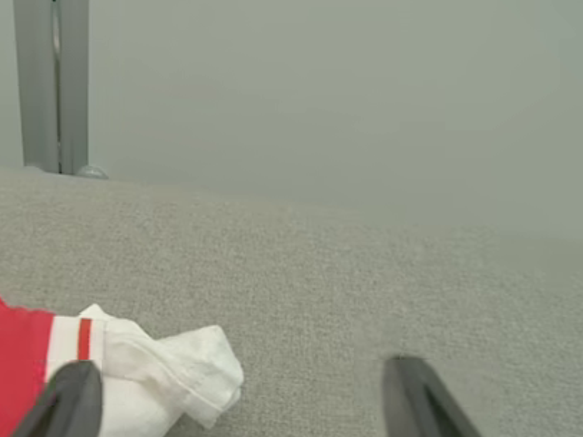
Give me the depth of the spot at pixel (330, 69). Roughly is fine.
77 centimetres
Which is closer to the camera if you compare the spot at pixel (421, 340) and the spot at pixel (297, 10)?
the spot at pixel (421, 340)
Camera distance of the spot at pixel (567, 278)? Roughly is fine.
44 centimetres
